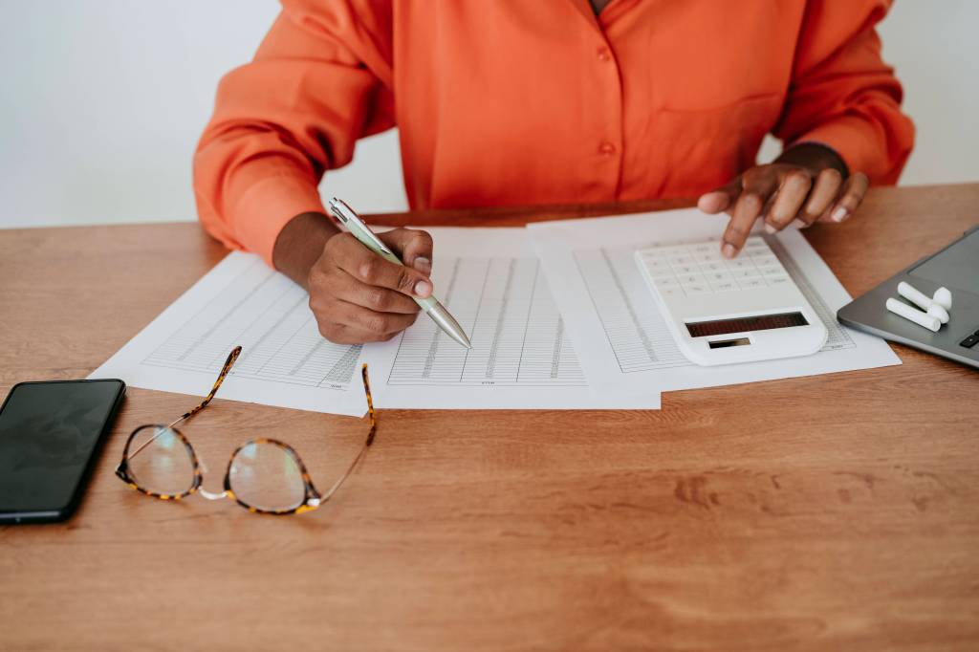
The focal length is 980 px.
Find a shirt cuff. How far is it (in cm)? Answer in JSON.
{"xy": [272, 210], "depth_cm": 77.2}
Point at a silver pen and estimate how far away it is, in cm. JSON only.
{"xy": [392, 257], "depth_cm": 66.7}
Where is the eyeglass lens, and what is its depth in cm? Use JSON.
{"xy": [267, 477], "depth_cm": 56.5}
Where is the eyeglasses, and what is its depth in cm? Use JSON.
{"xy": [247, 464], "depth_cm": 56.7}
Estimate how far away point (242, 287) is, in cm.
75.5
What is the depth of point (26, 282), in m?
0.778
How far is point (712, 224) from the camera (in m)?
0.804
